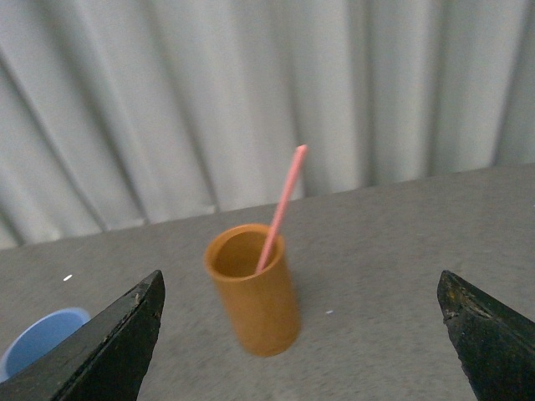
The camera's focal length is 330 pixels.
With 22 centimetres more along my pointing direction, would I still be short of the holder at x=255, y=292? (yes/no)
No
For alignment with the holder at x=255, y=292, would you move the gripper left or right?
Left
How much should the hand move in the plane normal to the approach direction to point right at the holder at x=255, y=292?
Left by 2.0 centimetres, then down by 16.1 centimetres
